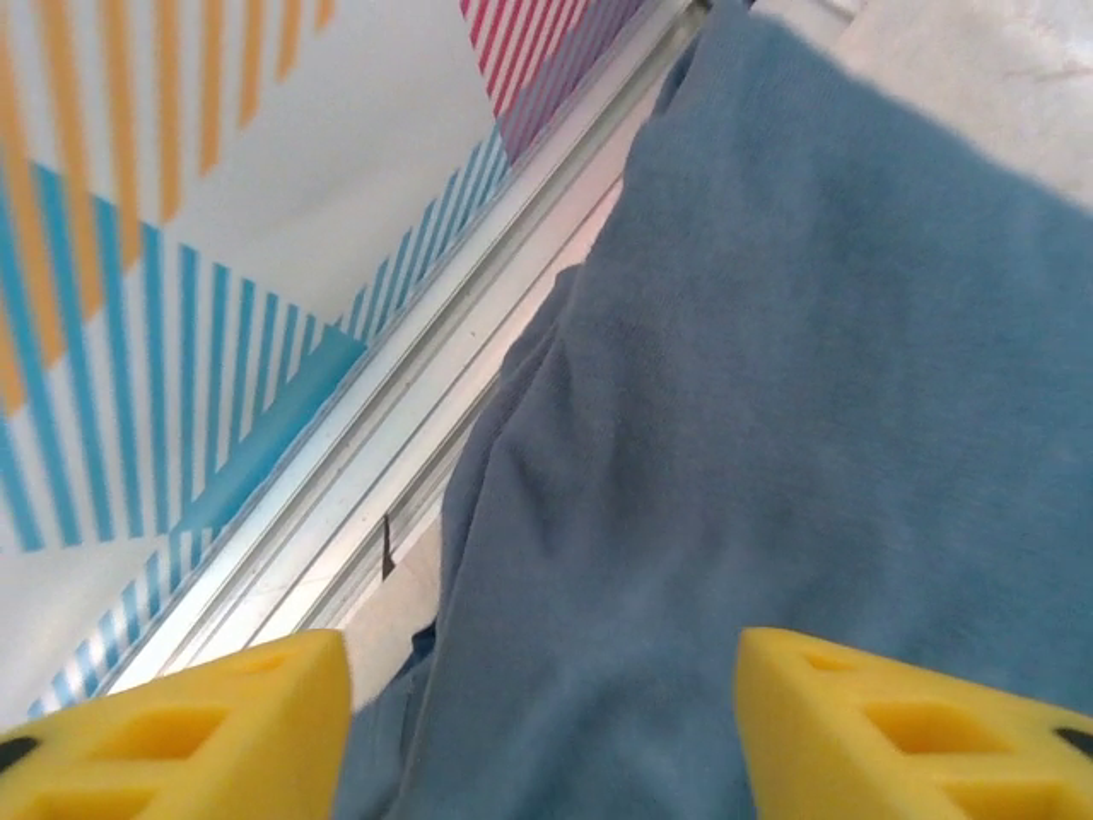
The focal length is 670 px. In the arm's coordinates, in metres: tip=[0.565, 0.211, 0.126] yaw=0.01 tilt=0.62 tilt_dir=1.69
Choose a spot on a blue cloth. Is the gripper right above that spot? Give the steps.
Blue cloth: pixel (798, 405)
Going straight down, the gripper lands at: (566, 591)
Error right in the image ~ 0.066 m
Error up in the image ~ 0.050 m
Image right, in the arm's axes = (cos(yaw), sin(yaw)) = (cos(0.01), sin(0.01)) = (1.000, 0.010)
Image up, in the arm's axes = (-sin(yaw), cos(yaw)) = (-0.010, 1.000)
Move = error right * image right + error up * image up = 0.066 * (1.000, 0.010) + 0.050 * (-0.010, 1.000) = (0.066, 0.051) m
New position = tip + move = (0.565, 0.211) + (0.066, 0.051) = (0.631, 0.262) m
Length of the move = sqrt(0.066**2 + 0.051**2) = 0.083 m
Lined up (within 0.02 m)? 0.083 >= 0.02, so no
